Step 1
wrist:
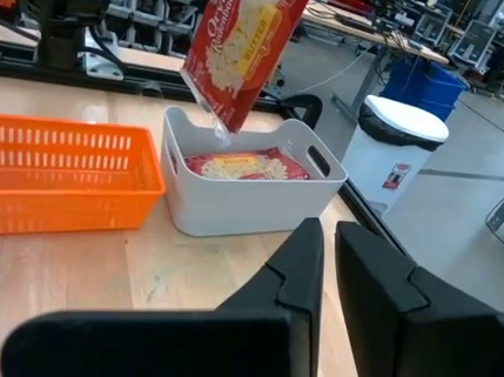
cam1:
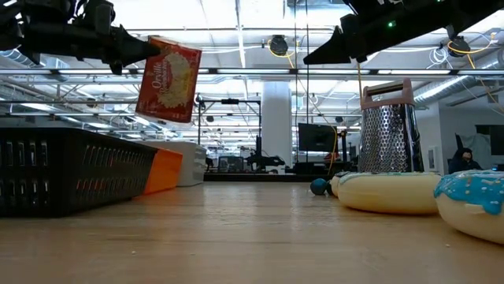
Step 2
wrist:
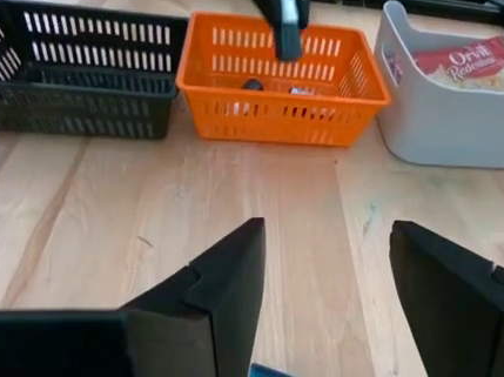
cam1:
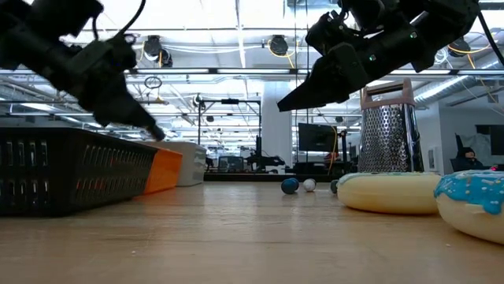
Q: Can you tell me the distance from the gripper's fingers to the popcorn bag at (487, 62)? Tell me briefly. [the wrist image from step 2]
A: 30.4cm, roughly.
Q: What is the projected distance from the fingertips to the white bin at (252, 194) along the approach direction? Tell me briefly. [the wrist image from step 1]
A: It's 24.3cm.
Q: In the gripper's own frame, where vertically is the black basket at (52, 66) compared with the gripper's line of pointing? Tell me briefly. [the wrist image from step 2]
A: Move 2.4cm up.
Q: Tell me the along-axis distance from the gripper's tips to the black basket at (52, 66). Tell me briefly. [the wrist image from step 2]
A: Estimated 23.7cm.
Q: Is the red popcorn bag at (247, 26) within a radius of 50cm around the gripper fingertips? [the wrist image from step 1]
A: Yes
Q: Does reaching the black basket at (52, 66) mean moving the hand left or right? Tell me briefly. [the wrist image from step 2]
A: From what I can see, left.
